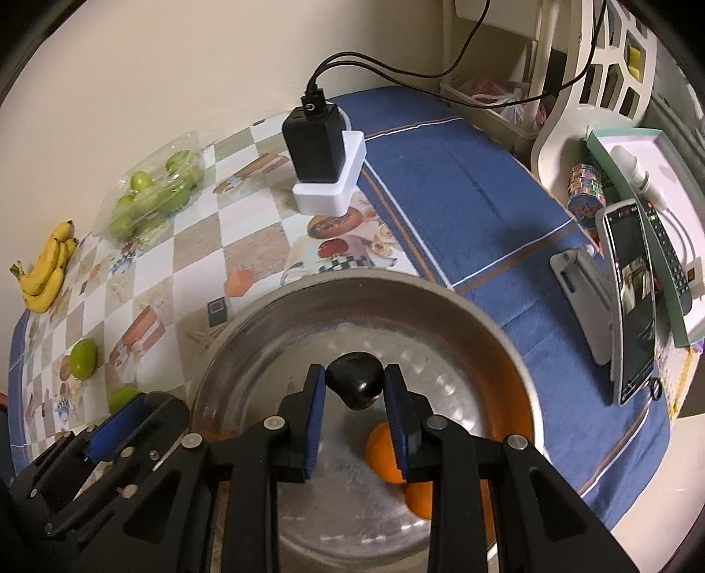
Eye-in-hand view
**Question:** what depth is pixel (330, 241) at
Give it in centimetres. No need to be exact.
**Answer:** 23 centimetres

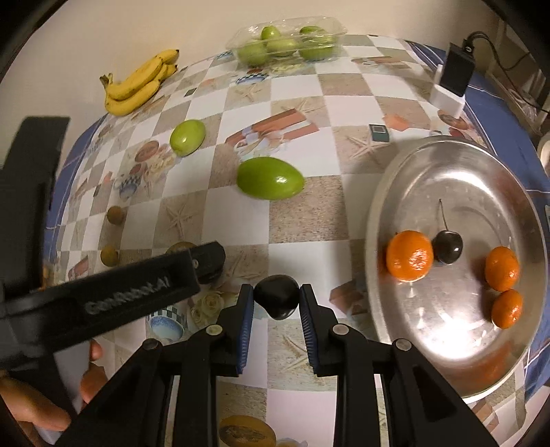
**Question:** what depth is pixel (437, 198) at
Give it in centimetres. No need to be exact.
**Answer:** 15 centimetres

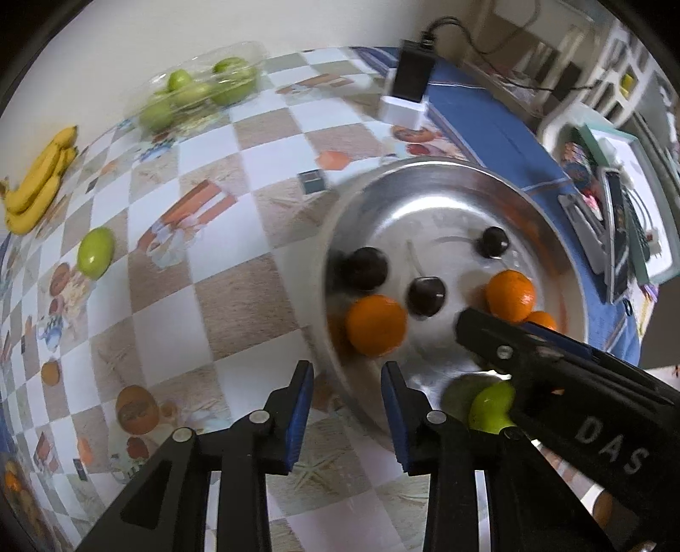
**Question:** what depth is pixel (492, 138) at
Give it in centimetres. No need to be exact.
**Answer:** 25 centimetres

